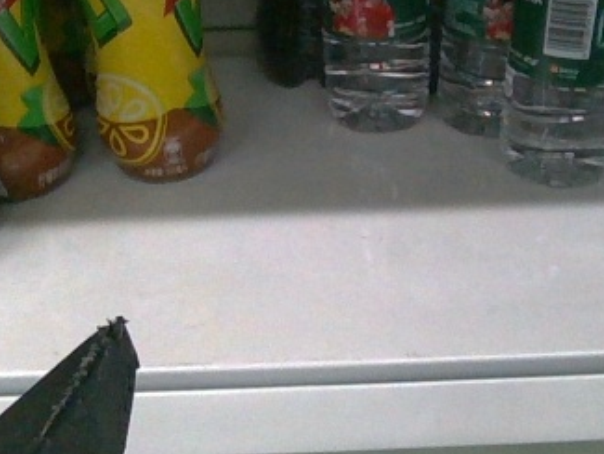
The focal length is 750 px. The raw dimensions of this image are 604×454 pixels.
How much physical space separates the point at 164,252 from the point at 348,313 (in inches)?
3.90

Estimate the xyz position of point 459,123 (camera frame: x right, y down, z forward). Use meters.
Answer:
(0.098, -0.064, 0.452)

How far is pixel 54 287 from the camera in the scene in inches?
13.66

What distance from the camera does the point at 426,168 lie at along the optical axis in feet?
1.379

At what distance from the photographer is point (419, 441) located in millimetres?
298

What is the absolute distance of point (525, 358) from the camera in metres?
0.293

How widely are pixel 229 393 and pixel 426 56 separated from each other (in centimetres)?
24.6

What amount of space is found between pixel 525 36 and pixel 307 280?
0.162 m

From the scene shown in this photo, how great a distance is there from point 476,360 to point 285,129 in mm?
223

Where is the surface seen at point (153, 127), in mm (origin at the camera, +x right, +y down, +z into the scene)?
(-76, -52, 391)

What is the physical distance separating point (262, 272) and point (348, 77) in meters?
0.153

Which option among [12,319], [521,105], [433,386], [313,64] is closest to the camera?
[433,386]

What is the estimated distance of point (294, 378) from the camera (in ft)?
0.981

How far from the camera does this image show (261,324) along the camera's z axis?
319mm

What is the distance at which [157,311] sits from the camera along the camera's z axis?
33.1cm

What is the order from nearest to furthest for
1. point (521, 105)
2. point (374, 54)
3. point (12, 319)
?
point (12, 319) < point (521, 105) < point (374, 54)

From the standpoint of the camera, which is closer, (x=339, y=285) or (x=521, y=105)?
(x=339, y=285)

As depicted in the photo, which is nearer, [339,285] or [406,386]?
[406,386]

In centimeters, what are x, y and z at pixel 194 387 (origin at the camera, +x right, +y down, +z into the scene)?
(-4.2, 6.4, 30.3)

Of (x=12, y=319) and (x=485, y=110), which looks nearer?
(x=12, y=319)

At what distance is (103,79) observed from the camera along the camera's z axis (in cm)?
38.6

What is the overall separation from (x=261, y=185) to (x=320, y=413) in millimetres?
155

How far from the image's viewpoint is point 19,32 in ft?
1.192
